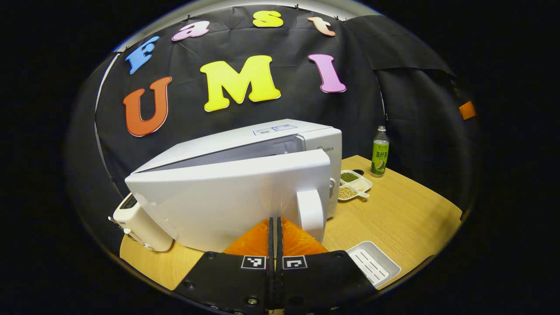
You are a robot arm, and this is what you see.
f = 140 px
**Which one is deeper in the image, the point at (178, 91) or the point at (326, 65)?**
The point at (326, 65).

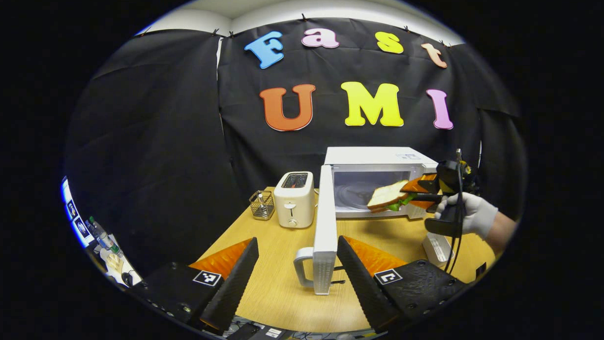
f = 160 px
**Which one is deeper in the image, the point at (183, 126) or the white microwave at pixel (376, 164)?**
The point at (183, 126).

